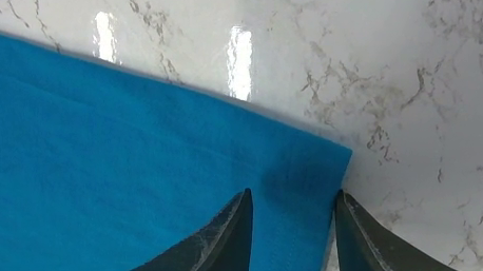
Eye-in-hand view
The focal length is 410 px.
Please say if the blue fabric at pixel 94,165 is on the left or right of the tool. left
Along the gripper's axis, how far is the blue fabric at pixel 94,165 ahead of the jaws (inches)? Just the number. 1.2
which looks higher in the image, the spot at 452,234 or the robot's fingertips the robot's fingertips
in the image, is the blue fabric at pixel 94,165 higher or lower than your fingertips higher
